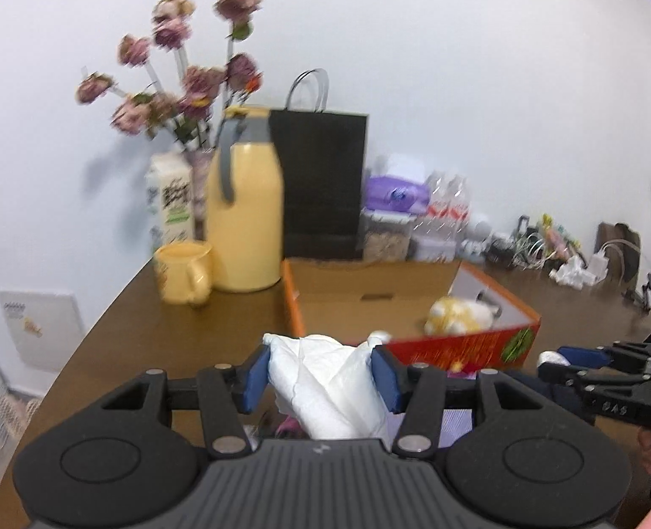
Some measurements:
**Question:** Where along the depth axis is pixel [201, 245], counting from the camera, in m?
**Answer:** 0.516 metres

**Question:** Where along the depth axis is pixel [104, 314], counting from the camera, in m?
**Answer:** 0.410 metres

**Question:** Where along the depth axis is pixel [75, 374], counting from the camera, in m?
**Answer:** 0.280 metres

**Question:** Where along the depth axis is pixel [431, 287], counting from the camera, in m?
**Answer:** 0.559 metres

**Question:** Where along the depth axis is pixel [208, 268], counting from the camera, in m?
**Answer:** 0.493 metres

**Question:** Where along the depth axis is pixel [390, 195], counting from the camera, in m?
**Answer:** 0.633 metres

